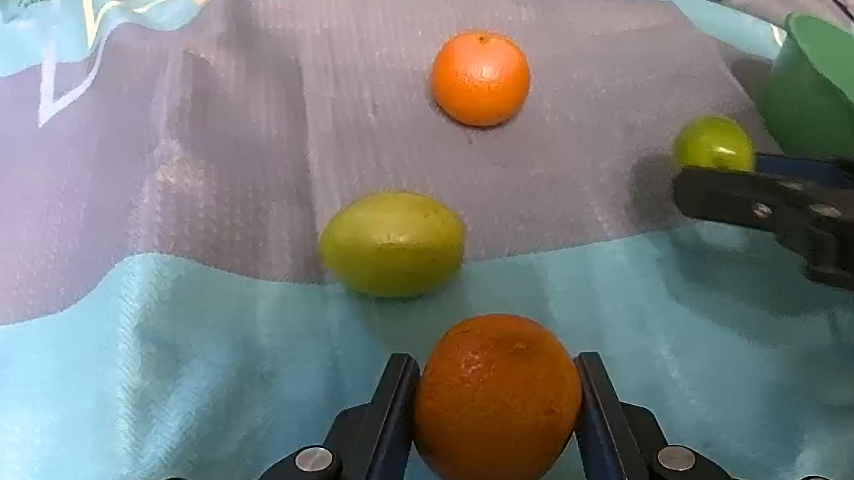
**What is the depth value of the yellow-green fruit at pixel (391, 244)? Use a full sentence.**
Measured from the camera, the yellow-green fruit at pixel (391, 244) is 14.3cm away.

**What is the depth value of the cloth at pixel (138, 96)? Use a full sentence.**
Measured from the camera, the cloth at pixel (138, 96) is 16.2cm away.

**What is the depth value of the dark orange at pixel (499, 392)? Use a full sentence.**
Measured from the camera, the dark orange at pixel (499, 392) is 9.1cm away.

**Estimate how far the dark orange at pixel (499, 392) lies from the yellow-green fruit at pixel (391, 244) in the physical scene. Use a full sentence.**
The dark orange at pixel (499, 392) lies at a distance from the yellow-green fruit at pixel (391, 244) of about 6.7cm.

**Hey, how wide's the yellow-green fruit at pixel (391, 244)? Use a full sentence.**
A gripper closing on the yellow-green fruit at pixel (391, 244) needs an opening of about 4.5cm.

